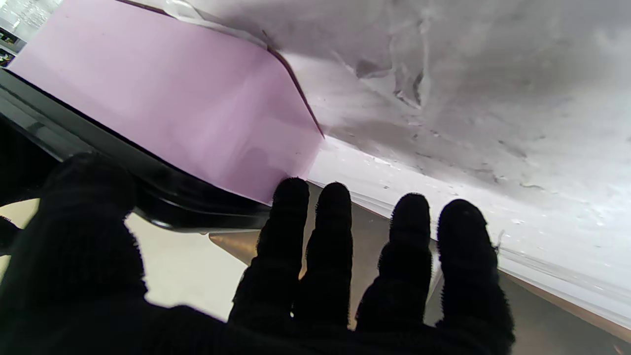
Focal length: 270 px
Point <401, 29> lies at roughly 7 centimeters from the camera.
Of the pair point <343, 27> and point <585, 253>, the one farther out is point <585, 253>.
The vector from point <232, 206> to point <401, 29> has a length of 9 centimeters.
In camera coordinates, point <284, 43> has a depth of 11 centimeters.
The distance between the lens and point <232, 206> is 11 centimeters.
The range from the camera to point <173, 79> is 11 centimeters.
